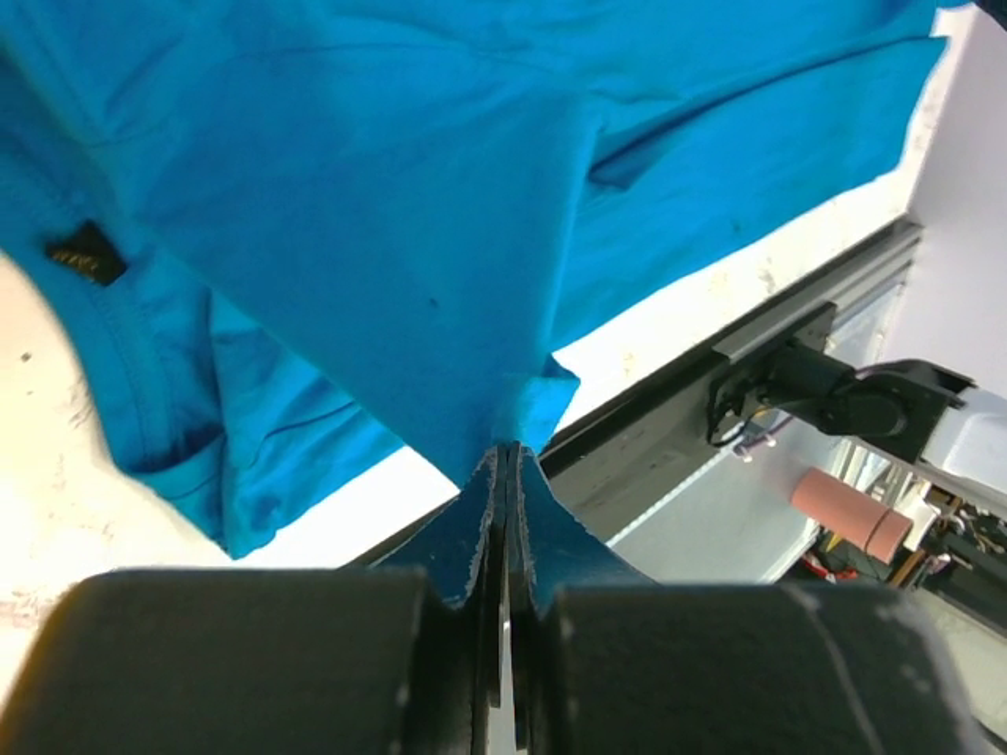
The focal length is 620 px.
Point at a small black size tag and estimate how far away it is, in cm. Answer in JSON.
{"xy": [85, 252], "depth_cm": 18.2}
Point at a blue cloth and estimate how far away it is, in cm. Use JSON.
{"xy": [368, 205], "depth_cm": 17.0}
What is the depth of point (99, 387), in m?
0.205
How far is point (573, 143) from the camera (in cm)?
17.6
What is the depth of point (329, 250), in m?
0.171
